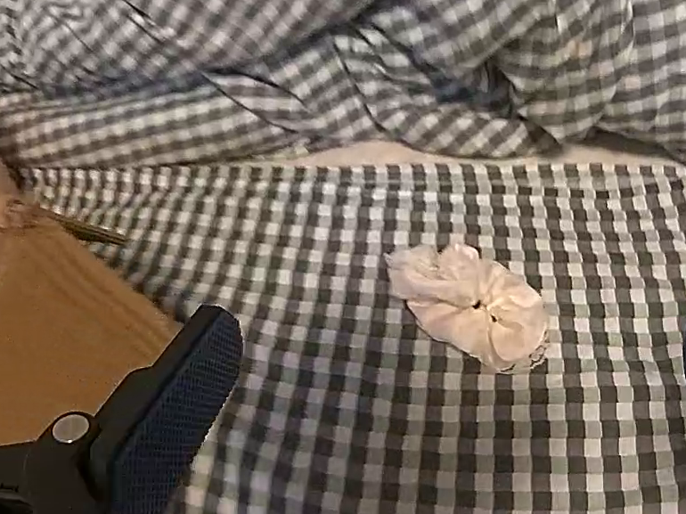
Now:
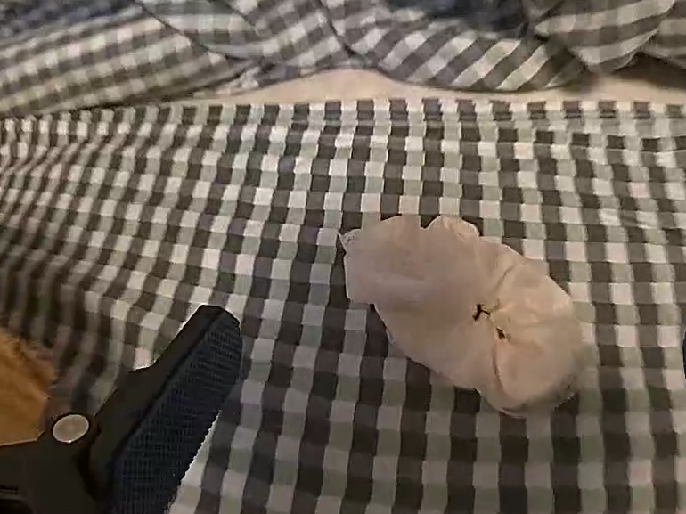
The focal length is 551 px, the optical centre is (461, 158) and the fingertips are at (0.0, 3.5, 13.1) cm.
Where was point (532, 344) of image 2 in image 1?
[515, 323]
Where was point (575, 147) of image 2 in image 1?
[547, 197]
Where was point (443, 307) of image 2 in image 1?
[456, 299]
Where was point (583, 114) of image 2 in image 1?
[553, 174]
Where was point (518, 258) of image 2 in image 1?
[505, 271]
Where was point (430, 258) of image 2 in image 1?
[449, 268]
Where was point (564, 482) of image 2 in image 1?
[539, 417]
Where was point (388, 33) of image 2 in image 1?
[410, 115]
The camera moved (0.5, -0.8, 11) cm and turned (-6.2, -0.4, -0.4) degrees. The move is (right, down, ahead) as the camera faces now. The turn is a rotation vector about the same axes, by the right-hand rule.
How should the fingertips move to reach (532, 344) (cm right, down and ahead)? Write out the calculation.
Match in image 1: (515, 323)
Lens distortion: small
Corrected for the turn = (515, 323) rotated by (6.2, 0.4, 0.4) degrees = (517, 260)
Parallax in y = 260 - 344 = -84 px
Pixels from centre = 260 - 158 = 102 px
Depth = (focal length * move down - pixels from centre * move ahead) / parallax = (551 * (-0.8) - 102 * 11) / (-84) = (-440.8 - 1122) / (-84) = -1562.8 / (-84) = 18.6 cm
Right of the camera: about 2.5 cm
Down from the camera: about 6.6 cm
Offset = (right, down, depth) - fingertips = (2.5, 6.6, 18.6) - (0.0, 3.5, 13.1) = (2.5, 3.1, 5.5) cm
Between the fingers? no
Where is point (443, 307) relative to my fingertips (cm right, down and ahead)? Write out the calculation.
Match in image 1: (456, 299)
Lens distortion: small
Corrected for the turn = (456, 299) rotated by (6.2, 0.4, 0.4) degrees = (459, 237)
Parallax in y = 237 - 307 = -70 px
Pixels from centre = 237 - 158 = 79 px
Depth = (focal length * move down - pixels from centre * move ahead) / parallax = (551 * (-0.8) - 79 * 11) / (-70) = (-440.8 - 869) / (-70) = -1309.8 / (-70) = 18.7 cm
Right of the camera: about -0.7 cm
Down from the camera: about 5.2 cm
Offset = (right, down, depth) - fingertips = (-0.7, 5.2, 18.7) - (0.0, 3.5, 13.1) = (-0.7, 1.7, 5.6) cm
Between the fingers? no
